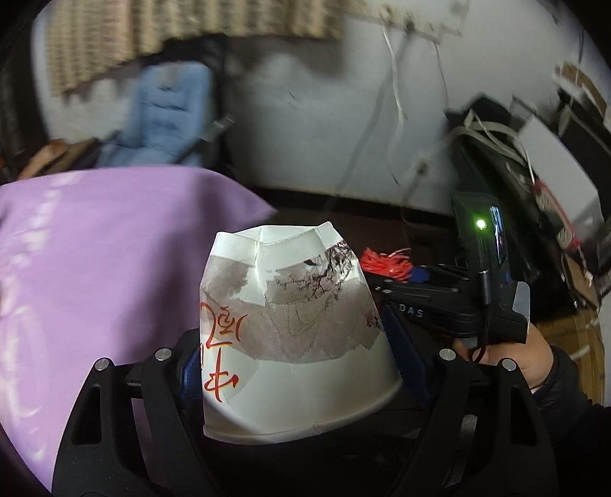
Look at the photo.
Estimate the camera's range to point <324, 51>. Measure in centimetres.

approximately 61.1 cm

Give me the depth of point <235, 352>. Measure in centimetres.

approximately 8.3 cm

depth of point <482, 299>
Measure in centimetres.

approximately 13.0 cm

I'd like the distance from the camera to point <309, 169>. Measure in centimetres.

approximately 104.9 cm

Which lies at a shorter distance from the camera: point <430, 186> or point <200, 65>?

point <200, 65>

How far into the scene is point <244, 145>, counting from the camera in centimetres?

approximately 96.3 cm

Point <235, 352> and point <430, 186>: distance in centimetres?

approximately 119.7 cm

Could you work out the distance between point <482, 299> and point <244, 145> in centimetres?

approximately 104.2 cm

